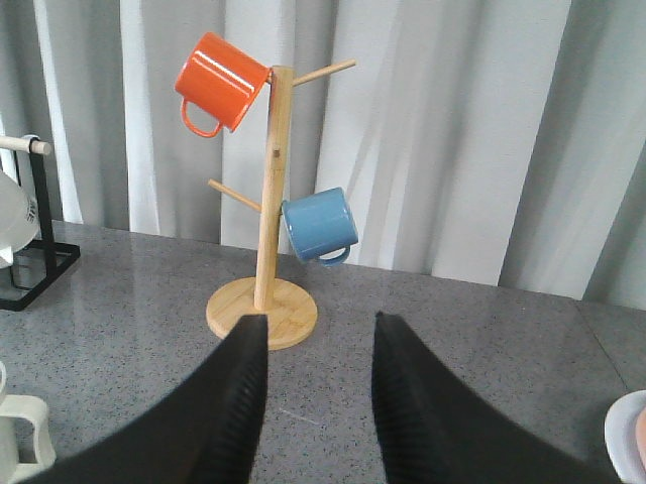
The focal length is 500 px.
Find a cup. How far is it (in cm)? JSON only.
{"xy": [220, 80], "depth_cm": 45.9}
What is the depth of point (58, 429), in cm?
43.2
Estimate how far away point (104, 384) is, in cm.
48.1
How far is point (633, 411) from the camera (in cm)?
47.8
